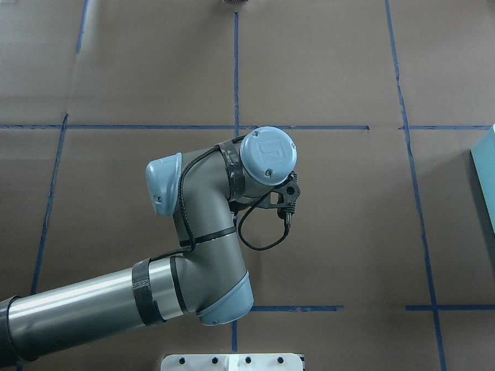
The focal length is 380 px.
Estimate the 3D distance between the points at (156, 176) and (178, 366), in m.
0.426
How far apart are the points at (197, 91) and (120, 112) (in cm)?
19.0
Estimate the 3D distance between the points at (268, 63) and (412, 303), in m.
0.636
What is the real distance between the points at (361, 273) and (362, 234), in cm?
8.1
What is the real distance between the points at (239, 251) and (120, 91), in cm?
60.5
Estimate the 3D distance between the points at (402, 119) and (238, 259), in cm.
61.1
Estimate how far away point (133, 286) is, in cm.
46.3
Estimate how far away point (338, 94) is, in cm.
93.2
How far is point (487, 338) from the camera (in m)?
0.742
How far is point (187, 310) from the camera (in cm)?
47.8
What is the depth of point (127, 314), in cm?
45.8
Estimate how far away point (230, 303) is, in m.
0.468
